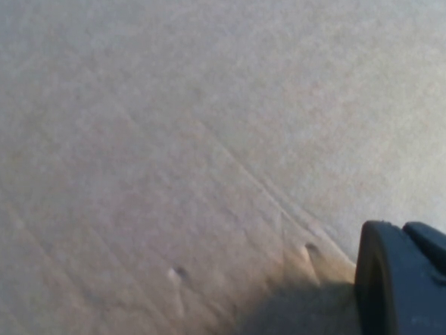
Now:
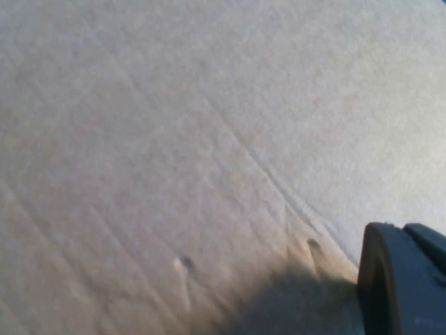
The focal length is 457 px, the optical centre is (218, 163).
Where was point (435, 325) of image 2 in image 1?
on the gripper
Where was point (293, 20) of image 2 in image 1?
[288, 39]
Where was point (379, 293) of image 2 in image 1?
on the gripper
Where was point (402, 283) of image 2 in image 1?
on the gripper
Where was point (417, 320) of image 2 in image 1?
on the gripper
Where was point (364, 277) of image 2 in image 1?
on the gripper
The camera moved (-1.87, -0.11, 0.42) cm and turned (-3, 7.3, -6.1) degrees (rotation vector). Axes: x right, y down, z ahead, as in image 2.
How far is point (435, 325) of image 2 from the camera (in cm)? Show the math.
In image 1: it moves with the camera, so can't triangulate
Estimated depth ≈ 7.4 cm
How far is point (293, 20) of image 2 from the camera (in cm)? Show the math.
In image 1: (288, 39)
Lens distortion: small
With the camera's turn undone = (288, 39) rotated by (3, -7.3, 6.1) degrees = (244, 20)
Disparity in x = 244 - 293 = -49 px
Pixels from centre = 244 - 218 = 26 px
Depth = (focal length · move right - pixels from centre · move ahead) / disparity = (457 · (-1.87) - 26 · 0.42) / (-49) = (-854.59 - 10.92) / (-49) = -865.51 / (-49) = 17.7 cm
